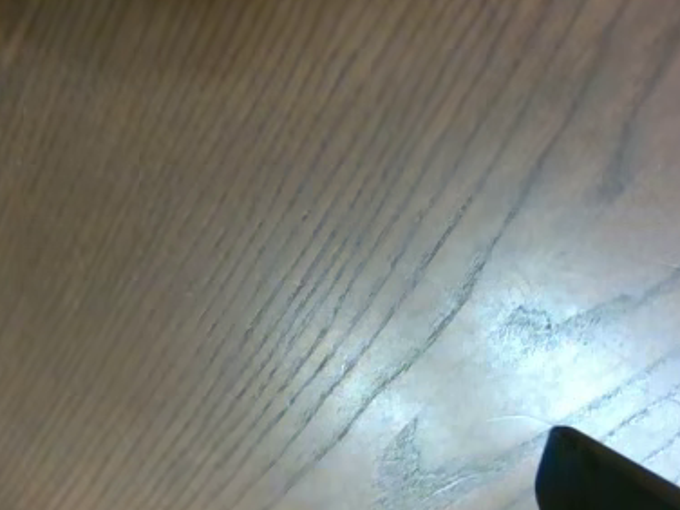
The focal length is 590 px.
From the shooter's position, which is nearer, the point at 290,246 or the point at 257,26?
the point at 257,26

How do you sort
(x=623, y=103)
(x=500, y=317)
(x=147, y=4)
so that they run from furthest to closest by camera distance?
(x=500, y=317), (x=623, y=103), (x=147, y=4)

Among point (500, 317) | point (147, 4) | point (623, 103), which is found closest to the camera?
point (147, 4)

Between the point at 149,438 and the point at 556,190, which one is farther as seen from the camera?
the point at 149,438

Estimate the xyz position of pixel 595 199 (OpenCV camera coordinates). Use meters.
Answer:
(0.078, -0.017, 0.196)

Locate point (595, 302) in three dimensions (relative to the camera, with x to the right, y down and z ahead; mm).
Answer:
(83, 16, 208)

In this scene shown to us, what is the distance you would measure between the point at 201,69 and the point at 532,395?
15.8 centimetres

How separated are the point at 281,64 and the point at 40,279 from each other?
4.31 inches

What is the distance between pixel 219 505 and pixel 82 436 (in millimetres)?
61

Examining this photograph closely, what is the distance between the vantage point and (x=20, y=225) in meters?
0.184

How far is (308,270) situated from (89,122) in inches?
3.35

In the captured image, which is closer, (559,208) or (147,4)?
(147,4)

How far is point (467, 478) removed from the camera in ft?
0.756

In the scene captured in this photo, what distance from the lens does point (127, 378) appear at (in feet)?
0.677

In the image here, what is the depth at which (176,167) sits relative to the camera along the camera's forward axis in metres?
0.182

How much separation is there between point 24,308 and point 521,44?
0.598 feet

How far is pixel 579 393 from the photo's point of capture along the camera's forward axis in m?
0.220

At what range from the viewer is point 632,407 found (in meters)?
0.223

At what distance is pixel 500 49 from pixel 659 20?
43 millimetres

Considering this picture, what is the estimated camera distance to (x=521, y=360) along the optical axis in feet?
0.703

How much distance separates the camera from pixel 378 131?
0.602 ft

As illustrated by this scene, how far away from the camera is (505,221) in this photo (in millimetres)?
196

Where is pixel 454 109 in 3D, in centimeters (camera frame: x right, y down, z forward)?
(3.4, -4.4, 18.3)
